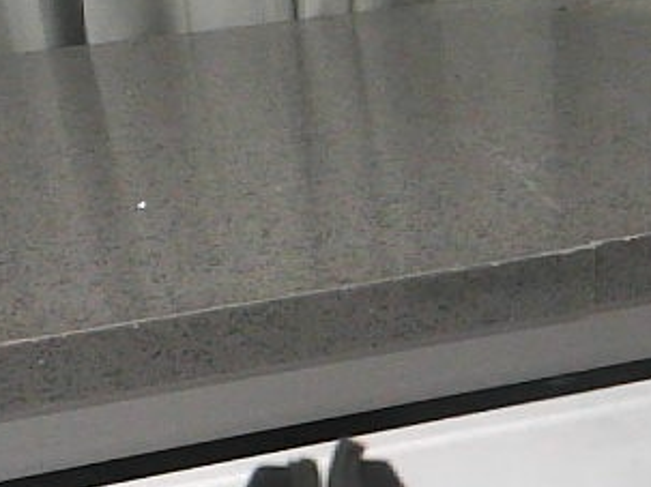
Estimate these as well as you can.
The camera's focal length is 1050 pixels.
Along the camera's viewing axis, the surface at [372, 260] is 56cm out.
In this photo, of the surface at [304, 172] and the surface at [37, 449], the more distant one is the surface at [304, 172].
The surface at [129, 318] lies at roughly 53cm from the camera.
